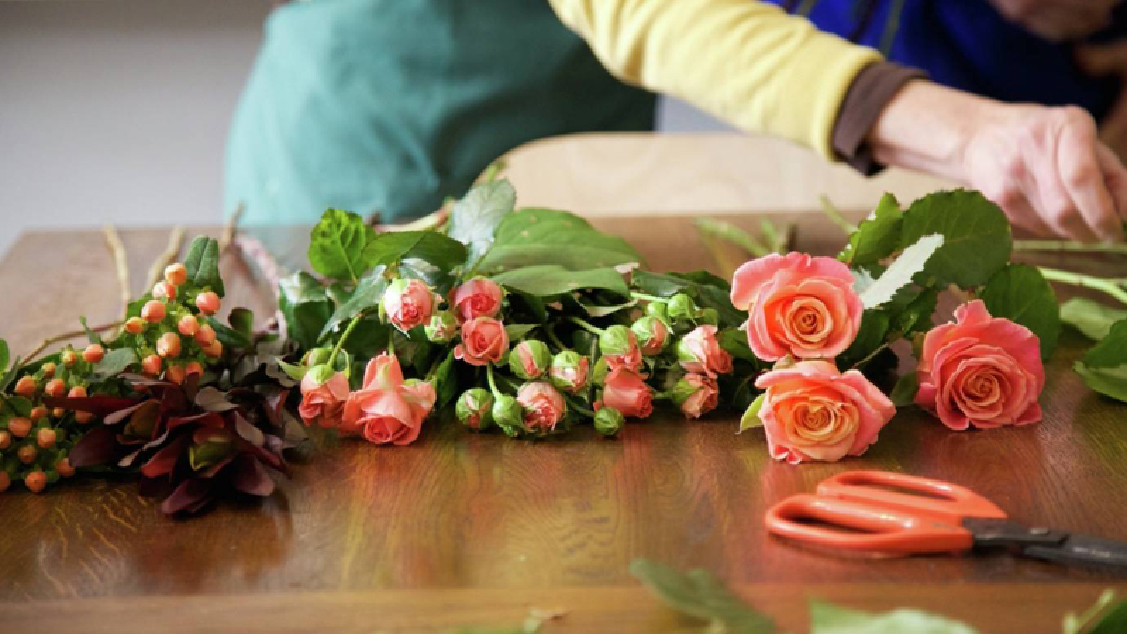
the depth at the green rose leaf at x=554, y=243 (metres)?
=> Its depth is about 1.047 metres.
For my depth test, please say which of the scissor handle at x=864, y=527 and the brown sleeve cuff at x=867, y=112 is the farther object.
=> The brown sleeve cuff sits farther back.
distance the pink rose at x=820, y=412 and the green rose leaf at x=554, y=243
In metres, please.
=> The distance is about 0.213 metres.
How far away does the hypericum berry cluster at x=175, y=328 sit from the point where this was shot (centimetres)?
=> Somewhere near 93.5 centimetres.
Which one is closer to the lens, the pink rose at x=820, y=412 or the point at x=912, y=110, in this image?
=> Should be the pink rose at x=820, y=412.
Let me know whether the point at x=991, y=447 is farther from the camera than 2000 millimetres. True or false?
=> False
